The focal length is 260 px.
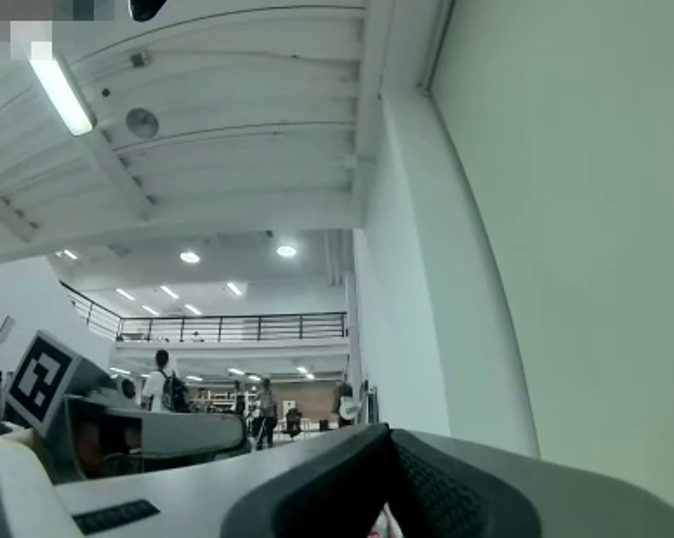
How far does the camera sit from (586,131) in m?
0.30

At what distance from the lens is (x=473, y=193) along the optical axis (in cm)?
72.7

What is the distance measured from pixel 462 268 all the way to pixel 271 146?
5.178 ft

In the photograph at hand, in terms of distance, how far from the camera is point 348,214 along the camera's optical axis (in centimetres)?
208.0

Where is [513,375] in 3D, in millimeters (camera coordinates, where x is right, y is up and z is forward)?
(400, -242, 481)

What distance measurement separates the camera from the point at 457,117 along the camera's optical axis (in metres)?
0.81

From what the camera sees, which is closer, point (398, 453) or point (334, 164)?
point (398, 453)

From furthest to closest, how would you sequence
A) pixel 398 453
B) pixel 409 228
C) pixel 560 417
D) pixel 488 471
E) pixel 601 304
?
pixel 409 228 → pixel 560 417 → pixel 601 304 → pixel 398 453 → pixel 488 471

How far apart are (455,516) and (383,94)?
141.8 cm

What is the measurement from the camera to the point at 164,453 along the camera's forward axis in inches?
5.59

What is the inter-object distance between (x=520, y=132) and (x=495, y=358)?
0.54 m

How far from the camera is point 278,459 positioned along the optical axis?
0.244ft

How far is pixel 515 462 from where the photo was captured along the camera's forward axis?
5.6 centimetres

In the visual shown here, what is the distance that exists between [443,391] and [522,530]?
1.753 ft

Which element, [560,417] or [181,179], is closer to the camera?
[560,417]

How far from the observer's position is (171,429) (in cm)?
15.4

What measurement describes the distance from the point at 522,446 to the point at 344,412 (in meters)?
1.39

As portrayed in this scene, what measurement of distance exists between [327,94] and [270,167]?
0.69 m

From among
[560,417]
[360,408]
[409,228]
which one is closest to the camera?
[560,417]

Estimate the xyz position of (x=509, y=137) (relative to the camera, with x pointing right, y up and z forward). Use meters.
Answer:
(0.405, 0.336, 0.528)

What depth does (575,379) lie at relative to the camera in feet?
1.06

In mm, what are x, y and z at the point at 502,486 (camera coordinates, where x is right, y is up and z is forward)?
(42, -58, 47)

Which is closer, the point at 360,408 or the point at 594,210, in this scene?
the point at 594,210
